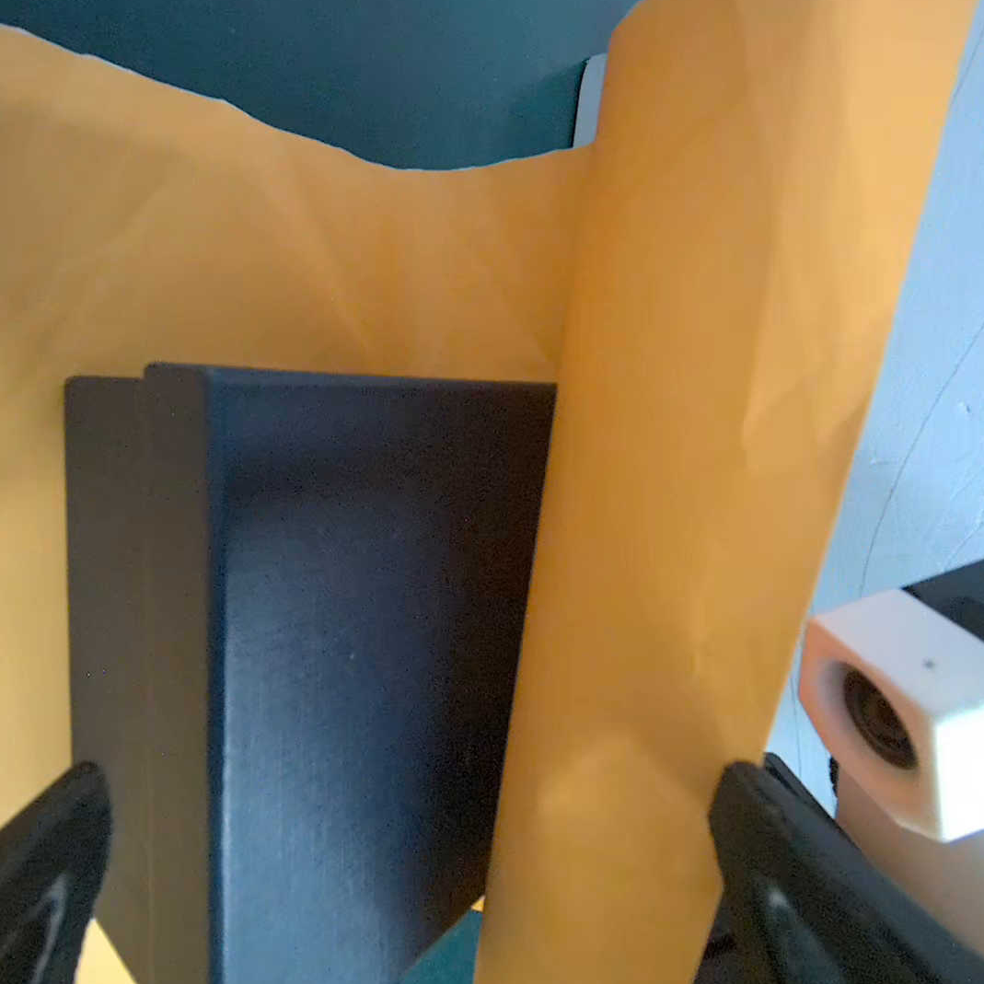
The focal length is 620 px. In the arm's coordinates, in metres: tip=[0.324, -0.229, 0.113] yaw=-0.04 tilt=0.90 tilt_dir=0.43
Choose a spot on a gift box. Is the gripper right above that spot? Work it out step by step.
Gift box: at (358, 645)
Spot straight below the gripper: (320, 753)
Gap right in the image ≈ 0.008 m
Gap up in the image ≈ 0.016 m
Image right, in the arm's axes = (cos(yaw), sin(yaw)) = (cos(-0.04), sin(-0.04)) = (0.999, -0.040)
Image up, in the arm's axes = (-sin(yaw), cos(yaw)) = (0.040, 0.999)
Move = gap right × image right + gap up × image up = 0.008 × (0.999, -0.040) + 0.016 × (0.040, 0.999) = (0.009, 0.016) m
Goal = tip + move = (0.324, -0.229) + (0.009, 0.016) = (0.333, -0.213) m
Length of the move = √(0.009² + 0.016²) = 0.018 m
Lined up (within 0.02 m)? 0.018 < 0.02, so yes
